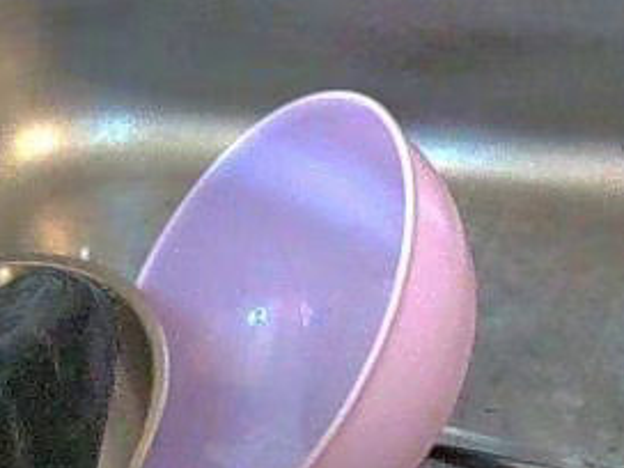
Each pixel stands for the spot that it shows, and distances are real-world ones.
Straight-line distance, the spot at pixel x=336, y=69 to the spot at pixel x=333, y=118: 5 in.
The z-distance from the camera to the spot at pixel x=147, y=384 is 11 in.
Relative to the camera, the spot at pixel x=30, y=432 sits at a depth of 3 in.
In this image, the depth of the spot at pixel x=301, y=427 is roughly 10 in.
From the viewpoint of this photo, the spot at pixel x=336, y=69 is 16 in away.
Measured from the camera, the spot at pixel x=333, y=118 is 12 in away.
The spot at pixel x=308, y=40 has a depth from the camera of 16 in.
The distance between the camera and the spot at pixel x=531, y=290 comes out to 15 in.
